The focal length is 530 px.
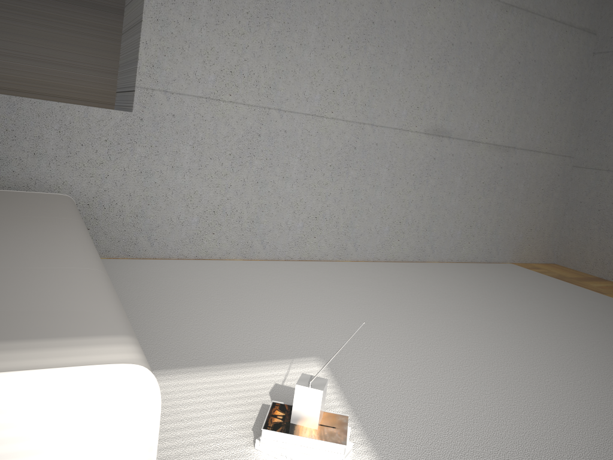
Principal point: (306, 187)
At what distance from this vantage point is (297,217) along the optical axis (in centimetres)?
429

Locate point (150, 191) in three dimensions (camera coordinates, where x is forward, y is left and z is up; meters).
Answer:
(3.71, 1.09, -0.03)

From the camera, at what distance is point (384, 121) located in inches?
179

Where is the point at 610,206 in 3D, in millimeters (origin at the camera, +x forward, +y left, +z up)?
(5367, -3081, -190)

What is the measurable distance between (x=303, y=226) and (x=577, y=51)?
357 centimetres

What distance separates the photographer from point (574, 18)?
215 inches

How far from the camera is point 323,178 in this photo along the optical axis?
435cm

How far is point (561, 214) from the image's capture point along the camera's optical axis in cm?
581

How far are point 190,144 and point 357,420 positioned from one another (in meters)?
2.41

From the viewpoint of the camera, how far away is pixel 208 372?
2.17 meters

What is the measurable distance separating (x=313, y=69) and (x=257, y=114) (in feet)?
1.94

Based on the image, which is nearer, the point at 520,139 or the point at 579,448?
the point at 579,448

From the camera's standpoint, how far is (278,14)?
3955 mm

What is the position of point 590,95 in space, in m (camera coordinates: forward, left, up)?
(5.65, -3.03, 0.98)

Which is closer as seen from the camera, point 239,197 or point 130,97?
point 130,97

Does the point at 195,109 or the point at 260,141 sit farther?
the point at 260,141

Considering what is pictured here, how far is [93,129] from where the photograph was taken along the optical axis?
3.48m

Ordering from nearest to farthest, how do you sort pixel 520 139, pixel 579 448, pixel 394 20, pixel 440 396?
pixel 579 448 → pixel 440 396 → pixel 394 20 → pixel 520 139

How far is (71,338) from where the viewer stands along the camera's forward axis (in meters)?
1.11

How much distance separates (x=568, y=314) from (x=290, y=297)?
2.06 metres

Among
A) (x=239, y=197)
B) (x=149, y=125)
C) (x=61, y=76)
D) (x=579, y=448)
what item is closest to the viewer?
(x=579, y=448)

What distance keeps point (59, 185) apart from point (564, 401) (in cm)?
311

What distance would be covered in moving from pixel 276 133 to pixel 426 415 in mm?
2517
